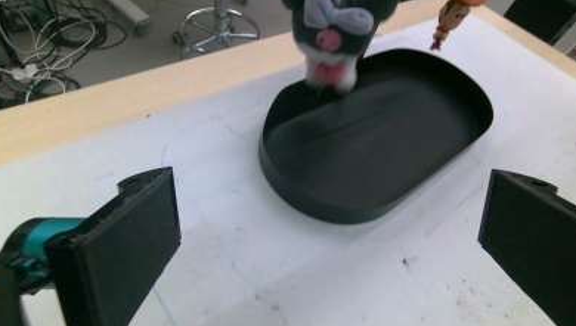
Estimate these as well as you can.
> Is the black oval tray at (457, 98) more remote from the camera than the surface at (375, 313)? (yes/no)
Yes.
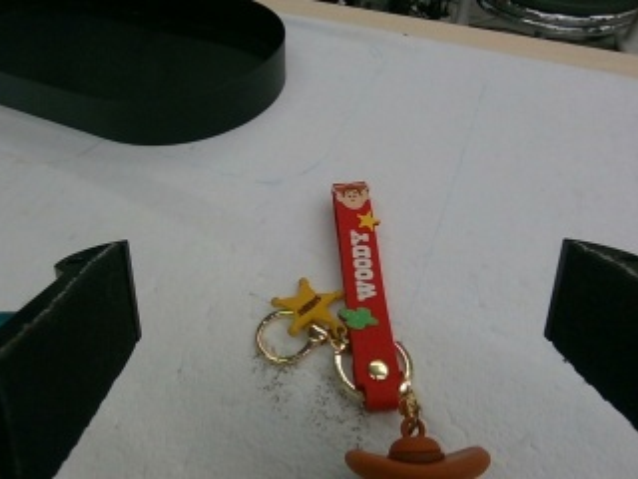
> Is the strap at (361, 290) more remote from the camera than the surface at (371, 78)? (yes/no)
No.
